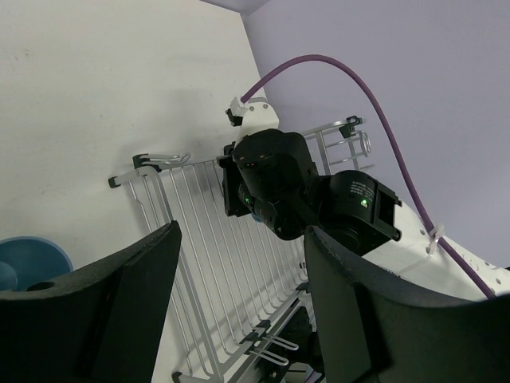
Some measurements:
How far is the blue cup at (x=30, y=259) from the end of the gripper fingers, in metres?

About 0.262 m.

